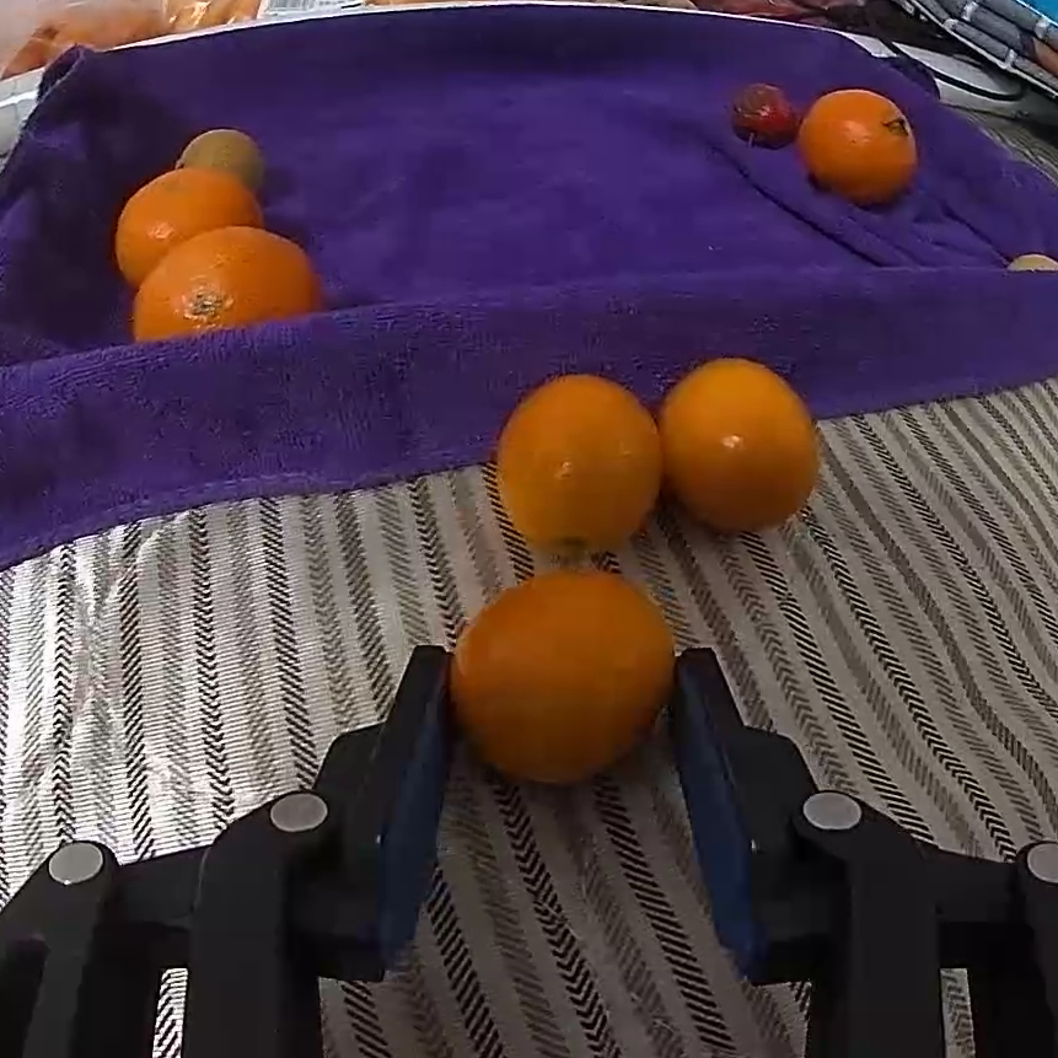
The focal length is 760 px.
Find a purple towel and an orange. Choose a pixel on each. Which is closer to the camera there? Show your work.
Purple towel: at (514, 203), depth: about 22.0 cm
Orange: at (563, 670), depth: about 10.1 cm
Comparison: 10.1 < 22.0
Closer to the camera: orange
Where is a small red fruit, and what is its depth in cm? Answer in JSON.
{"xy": [766, 113], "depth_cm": 25.8}
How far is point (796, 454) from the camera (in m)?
0.141
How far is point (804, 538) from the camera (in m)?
0.155
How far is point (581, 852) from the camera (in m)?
0.111
